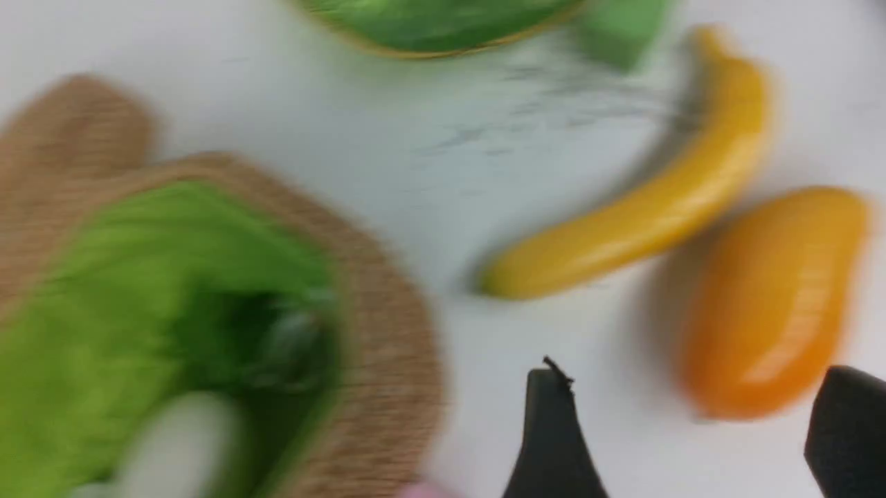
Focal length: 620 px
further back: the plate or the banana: plate
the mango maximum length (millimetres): 108
